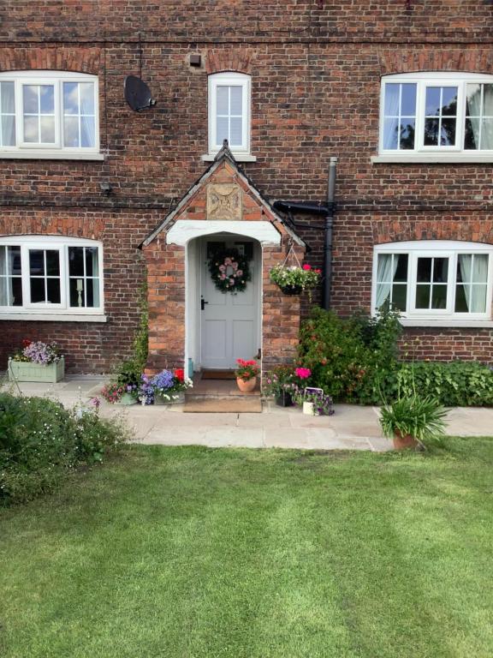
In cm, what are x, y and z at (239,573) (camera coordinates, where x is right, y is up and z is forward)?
(-5, -159, 353)

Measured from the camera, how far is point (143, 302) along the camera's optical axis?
9250 mm

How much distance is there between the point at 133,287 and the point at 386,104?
17.7ft

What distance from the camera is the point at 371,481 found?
5.10 meters

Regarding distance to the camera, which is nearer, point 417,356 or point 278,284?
point 278,284

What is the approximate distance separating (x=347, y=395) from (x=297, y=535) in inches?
174

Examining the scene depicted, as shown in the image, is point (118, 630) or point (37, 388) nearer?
point (118, 630)

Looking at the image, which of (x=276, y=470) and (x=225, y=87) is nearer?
(x=276, y=470)

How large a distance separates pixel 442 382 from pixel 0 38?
30.2 feet

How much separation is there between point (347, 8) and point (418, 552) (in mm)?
8666

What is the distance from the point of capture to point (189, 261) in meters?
8.82

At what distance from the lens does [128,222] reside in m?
9.52

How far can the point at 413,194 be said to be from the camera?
30.6ft

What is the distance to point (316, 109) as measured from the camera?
364 inches

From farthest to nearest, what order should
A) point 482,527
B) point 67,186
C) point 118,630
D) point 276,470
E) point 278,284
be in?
point 67,186 → point 278,284 → point 276,470 → point 482,527 → point 118,630

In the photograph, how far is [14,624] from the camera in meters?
3.04

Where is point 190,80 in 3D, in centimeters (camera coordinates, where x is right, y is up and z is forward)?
(-95, 421, 924)

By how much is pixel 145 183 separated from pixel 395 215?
171 inches

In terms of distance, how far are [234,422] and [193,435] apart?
0.77 metres

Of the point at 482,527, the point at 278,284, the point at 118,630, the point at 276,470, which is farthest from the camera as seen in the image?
the point at 278,284

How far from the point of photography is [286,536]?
4.01 metres

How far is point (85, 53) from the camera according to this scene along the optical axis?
9.23 meters

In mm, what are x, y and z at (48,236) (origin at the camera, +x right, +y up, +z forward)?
(-3491, 1636, 9586)
